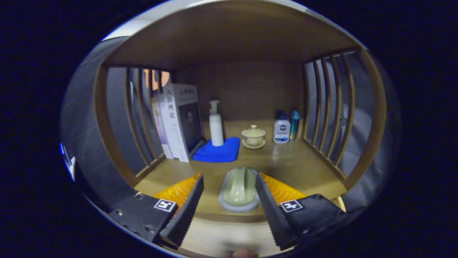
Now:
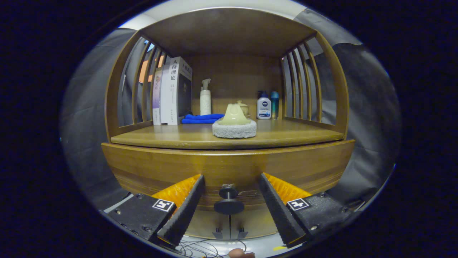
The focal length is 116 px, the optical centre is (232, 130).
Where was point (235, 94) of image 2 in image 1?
[250, 115]
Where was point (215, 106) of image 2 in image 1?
[227, 130]
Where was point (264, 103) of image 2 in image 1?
[282, 127]
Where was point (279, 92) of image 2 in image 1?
[301, 111]
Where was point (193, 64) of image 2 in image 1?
[197, 78]
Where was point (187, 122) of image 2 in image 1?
[198, 159]
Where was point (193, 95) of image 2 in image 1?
[202, 117]
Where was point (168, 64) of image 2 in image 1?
[162, 94]
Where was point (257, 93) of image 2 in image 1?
[275, 113]
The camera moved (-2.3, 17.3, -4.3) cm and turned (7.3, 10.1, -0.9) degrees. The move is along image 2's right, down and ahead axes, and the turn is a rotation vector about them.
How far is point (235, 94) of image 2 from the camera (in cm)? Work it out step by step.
Match in image 1: (250, 115)
Lens distortion: too large to triangulate
Estimated depth ≈ 48.8 cm
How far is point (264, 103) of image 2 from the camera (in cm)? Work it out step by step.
Match in image 1: (282, 127)
Lens distortion: too large to triangulate
Estimated depth ≈ 46.6 cm
